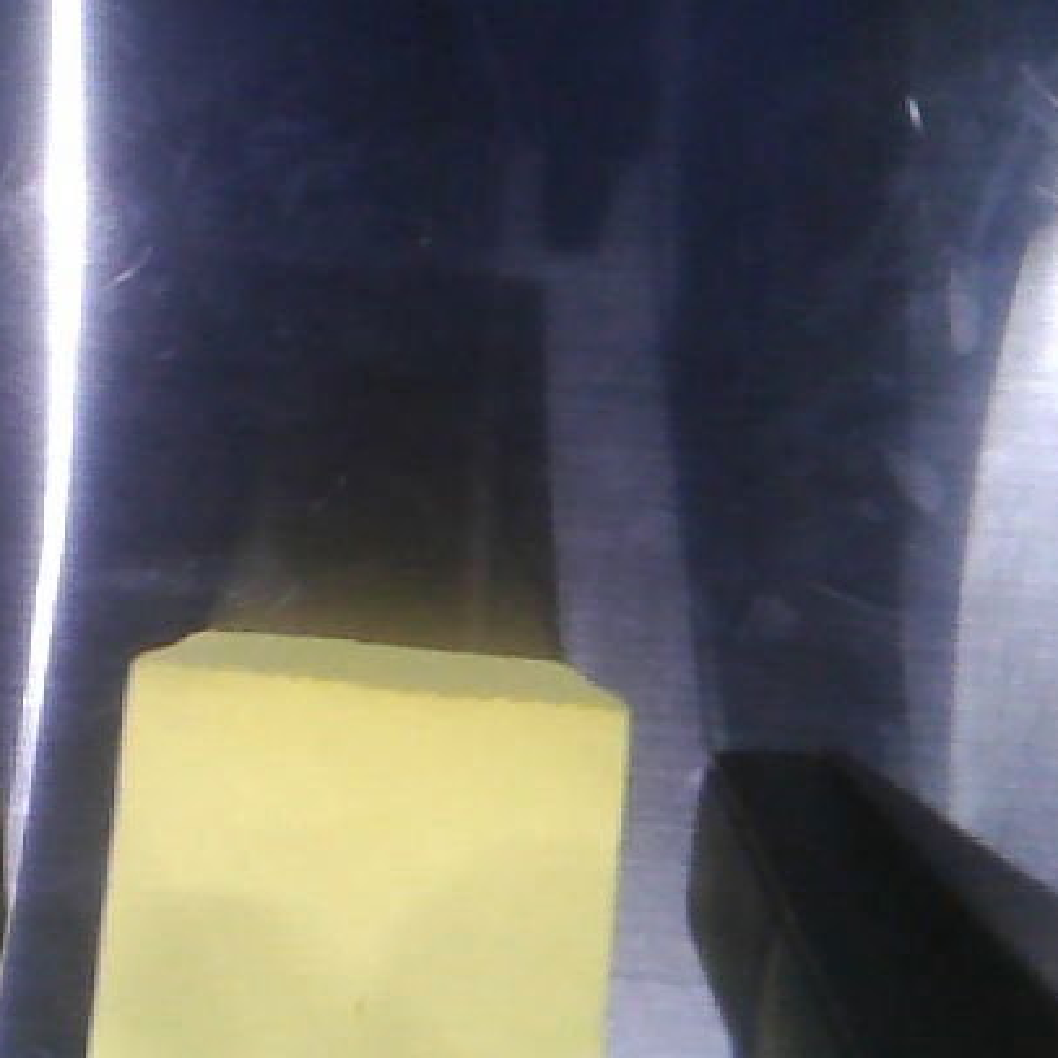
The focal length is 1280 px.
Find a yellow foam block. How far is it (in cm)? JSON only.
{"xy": [362, 882], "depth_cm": 13.4}
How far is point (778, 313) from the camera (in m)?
0.203
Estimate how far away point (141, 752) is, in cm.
13.9
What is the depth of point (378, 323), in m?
0.199
